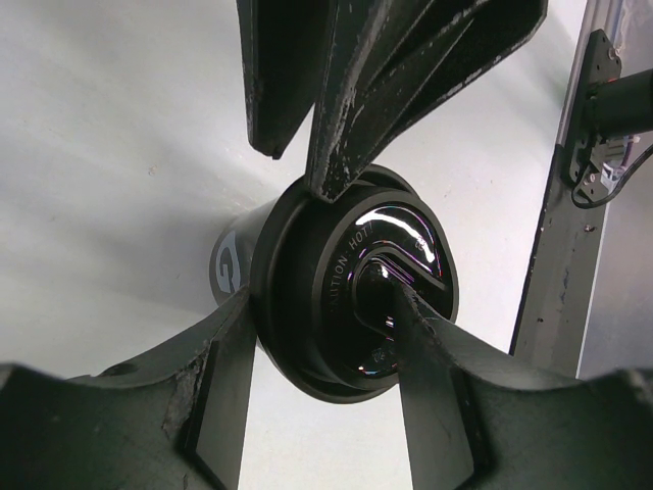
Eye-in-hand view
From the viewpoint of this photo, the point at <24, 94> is 17.4 centimetres away.
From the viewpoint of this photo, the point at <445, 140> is 32.0 centimetres away.
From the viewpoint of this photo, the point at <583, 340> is 44.0 centimetres away.
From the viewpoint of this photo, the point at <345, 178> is 12.6 centimetres away.
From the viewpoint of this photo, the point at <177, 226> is 20.8 centimetres away.
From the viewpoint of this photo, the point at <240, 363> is 11.5 centimetres away.
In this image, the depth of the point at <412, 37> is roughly 10.3 centimetres.
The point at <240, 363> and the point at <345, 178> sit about 6.5 centimetres from each other.
